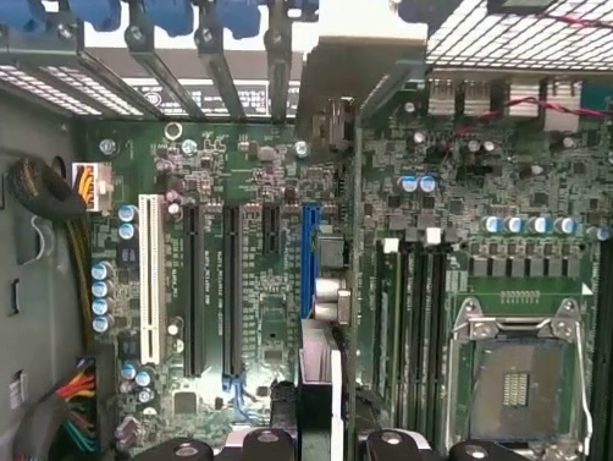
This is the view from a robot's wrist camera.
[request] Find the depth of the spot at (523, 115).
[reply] Roughly 23.0 cm.
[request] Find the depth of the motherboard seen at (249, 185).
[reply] Roughly 25.3 cm.
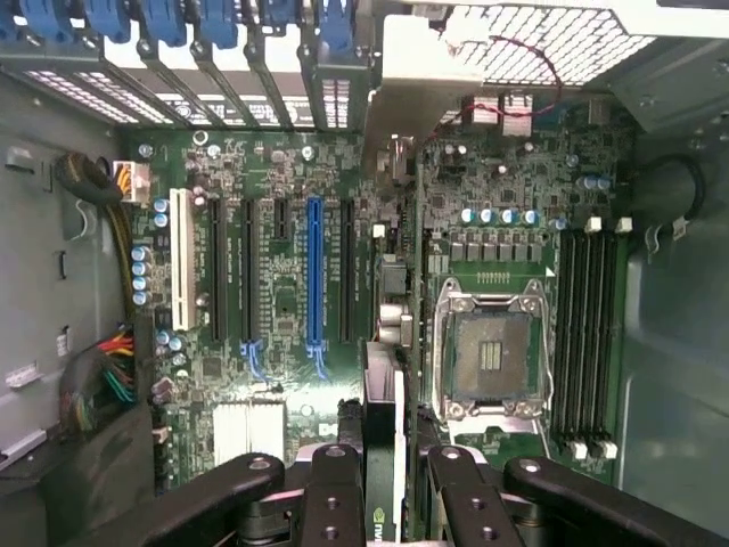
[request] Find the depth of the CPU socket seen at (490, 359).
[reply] Roughly 29.7 cm.
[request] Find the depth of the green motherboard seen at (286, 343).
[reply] Roughly 29.0 cm.
